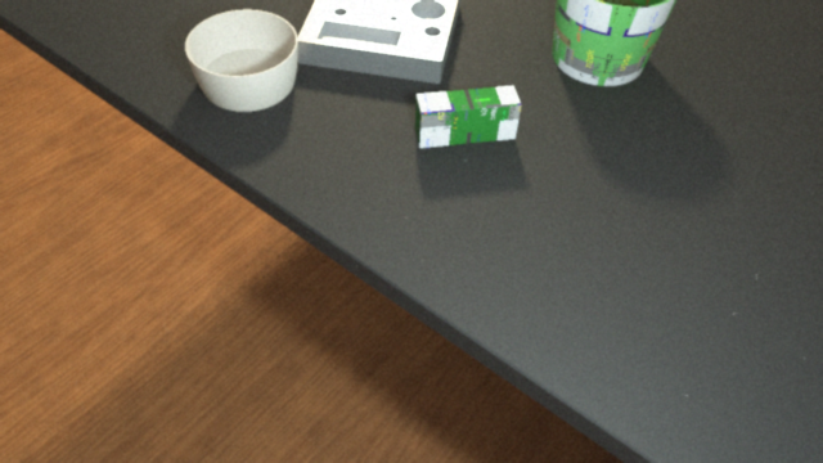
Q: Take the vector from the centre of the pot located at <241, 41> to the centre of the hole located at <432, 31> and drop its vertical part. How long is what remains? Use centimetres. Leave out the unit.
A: 22.4
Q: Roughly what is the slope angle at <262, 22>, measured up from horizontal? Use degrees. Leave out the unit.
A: 85
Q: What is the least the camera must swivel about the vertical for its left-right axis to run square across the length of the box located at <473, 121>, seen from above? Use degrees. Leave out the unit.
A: 78
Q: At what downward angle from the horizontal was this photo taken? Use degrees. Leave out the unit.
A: 50
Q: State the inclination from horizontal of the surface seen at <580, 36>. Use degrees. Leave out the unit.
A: 84
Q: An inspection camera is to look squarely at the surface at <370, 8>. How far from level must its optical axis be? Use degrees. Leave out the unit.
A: 90
